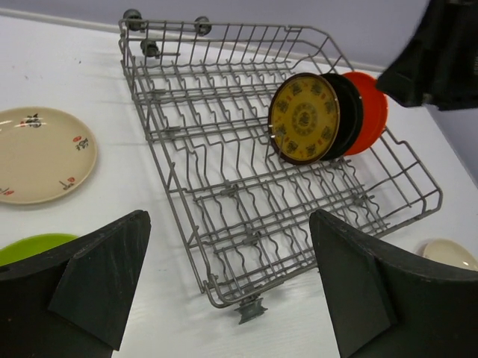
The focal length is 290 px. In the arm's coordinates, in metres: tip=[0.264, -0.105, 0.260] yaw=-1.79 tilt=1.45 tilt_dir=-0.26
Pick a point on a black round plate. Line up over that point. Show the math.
Black round plate: pixel (349, 97)
Spot straight below the gripper: (173, 300)
Error right in the image ≈ 0.227 m
Error up in the image ≈ 0.294 m
Image right, in the arm's axes = (cos(yaw), sin(yaw)) = (cos(-1.79), sin(-1.79)) = (-0.217, -0.976)
Image up, in the arm's axes = (-sin(yaw), cos(yaw)) = (0.976, -0.217)
Move = error right · image right + error up · image up = 0.227 · (-0.217, -0.976) + 0.294 · (0.976, -0.217) = (0.238, -0.285) m
New position = tip + move = (0.264, -0.105) + (0.238, -0.285) = (0.502, -0.390) m
Length of the move = √(0.238² + (-0.285)²) = 0.371 m
Lined up before the move (within 0.02 m)? 0.371 ≥ 0.02, so no
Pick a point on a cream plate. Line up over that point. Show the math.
Cream plate: pixel (48, 149)
Spot straight below the gripper: (173, 300)
Error right in the image ≈ -0.190 m
Error up in the image ≈ 0.182 m
Image right, in the arm's axes = (cos(yaw), sin(yaw)) = (cos(-1.79), sin(-1.79)) = (-0.217, -0.976)
Image up, in the arm's axes = (-sin(yaw), cos(yaw)) = (0.976, -0.217)
Move = error right · image right + error up · image up = -0.190 · (-0.217, -0.976) + 0.182 · (0.976, -0.217) = (0.219, 0.146) m
New position = tip + move = (0.264, -0.105) + (0.219, 0.146) = (0.483, 0.041) m
Length of the move = √(0.219² + 0.146²) = 0.263 m
Lined up before the move (within 0.02 m)? 0.263 ≥ 0.02, so no
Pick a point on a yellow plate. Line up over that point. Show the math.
Yellow plate: pixel (304, 111)
Spot straight below the gripper: (173, 300)
Error right in the image ≈ 0.170 m
Error up in the image ≈ 0.287 m
Image right, in the arm's axes = (cos(yaw), sin(yaw)) = (cos(-1.79), sin(-1.79)) = (-0.217, -0.976)
Image up, in the arm's axes = (-sin(yaw), cos(yaw)) = (0.976, -0.217)
Move = error right · image right + error up · image up = 0.170 · (-0.217, -0.976) + 0.287 · (0.976, -0.217) = (0.243, -0.228) m
New position = tip + move = (0.264, -0.105) + (0.243, -0.228) = (0.507, -0.333) m
Length of the move = √(0.243² + (-0.228)²) = 0.333 m
Lined up before the move (within 0.02 m)? 0.333 ≥ 0.02, so no
